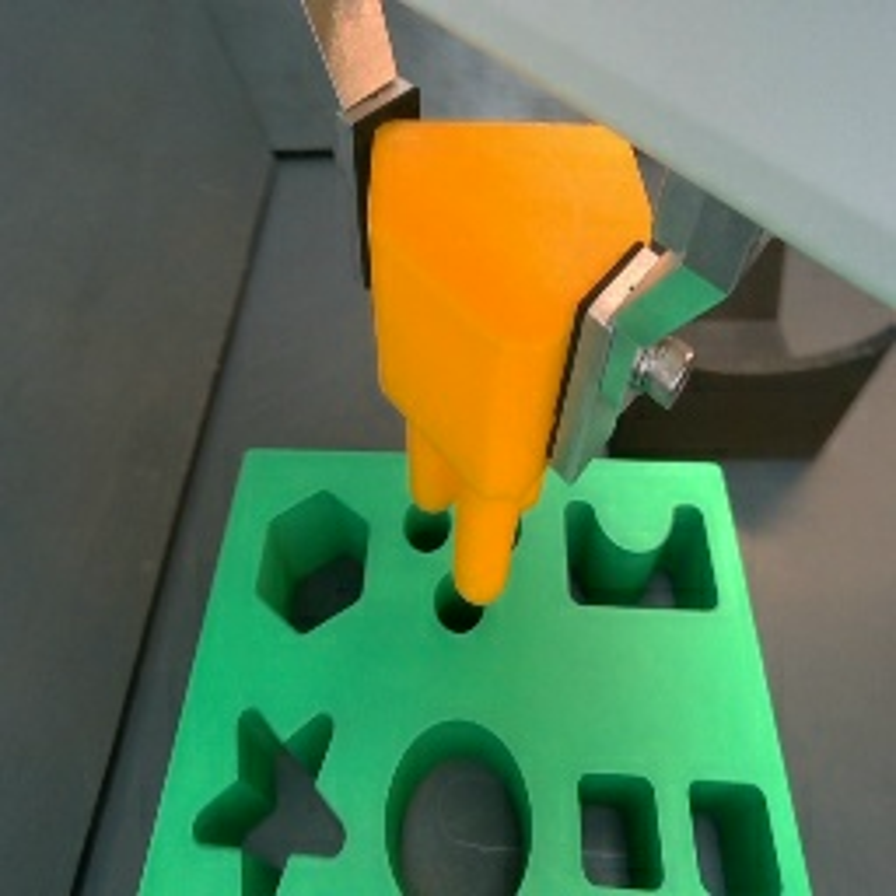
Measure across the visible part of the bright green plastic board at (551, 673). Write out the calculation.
Physical span ≈ 22.6 cm
Endpoints: (194, 673), (761, 673)
Span in the image = 761 - 194 = 567 px
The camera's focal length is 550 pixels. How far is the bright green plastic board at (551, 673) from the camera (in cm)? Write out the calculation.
Distance from the camera = focal length * physical span / span in the image = 550 * 22.6 / 567 = 21.9 cm
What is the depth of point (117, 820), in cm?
24.6
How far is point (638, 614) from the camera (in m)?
0.224
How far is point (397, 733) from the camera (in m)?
0.209
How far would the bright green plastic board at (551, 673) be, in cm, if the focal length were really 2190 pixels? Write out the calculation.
Distance from the camera = focal length * physical span / span in the image = 2190 * 22.6 / 567 = 87.3 cm
